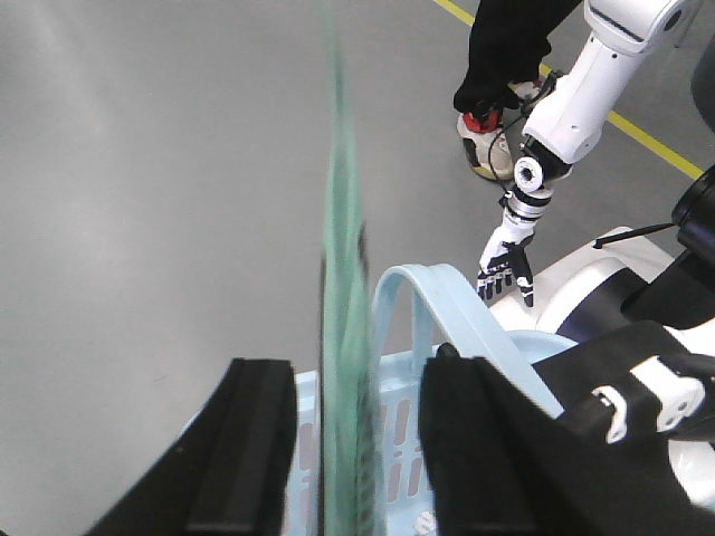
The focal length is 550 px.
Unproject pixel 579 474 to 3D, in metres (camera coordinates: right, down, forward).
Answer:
(0.030, 0.031, 0.077)

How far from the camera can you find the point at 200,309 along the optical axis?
4.216 feet

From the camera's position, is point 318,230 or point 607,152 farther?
point 607,152

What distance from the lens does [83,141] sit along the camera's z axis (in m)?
1.621

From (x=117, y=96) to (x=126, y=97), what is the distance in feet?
0.089

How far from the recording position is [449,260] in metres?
1.434

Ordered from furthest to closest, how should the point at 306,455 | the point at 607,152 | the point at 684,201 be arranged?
1. the point at 607,152
2. the point at 684,201
3. the point at 306,455

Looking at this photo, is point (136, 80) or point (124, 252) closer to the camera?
point (124, 252)

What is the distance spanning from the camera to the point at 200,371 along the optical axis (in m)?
1.187

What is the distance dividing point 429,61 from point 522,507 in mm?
2091

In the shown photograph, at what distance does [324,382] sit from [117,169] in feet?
5.153

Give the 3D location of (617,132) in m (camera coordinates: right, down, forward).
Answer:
(0.854, -0.392, 1.829)

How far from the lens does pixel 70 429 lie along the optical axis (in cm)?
109.1

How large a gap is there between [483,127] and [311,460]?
1419 millimetres

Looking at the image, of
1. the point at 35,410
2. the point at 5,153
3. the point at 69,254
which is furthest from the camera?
the point at 5,153

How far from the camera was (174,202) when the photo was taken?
149.4cm

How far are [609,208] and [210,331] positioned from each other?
1.152 meters

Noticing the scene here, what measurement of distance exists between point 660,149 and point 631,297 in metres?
1.152

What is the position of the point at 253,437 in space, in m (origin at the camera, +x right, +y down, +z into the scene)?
(-0.017, 0.031, 0.091)

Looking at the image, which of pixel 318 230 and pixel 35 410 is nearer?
pixel 35 410

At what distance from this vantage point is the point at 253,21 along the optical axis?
83.05 inches

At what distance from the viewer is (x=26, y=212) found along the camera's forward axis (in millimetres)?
1436

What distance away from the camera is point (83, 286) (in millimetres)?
1304
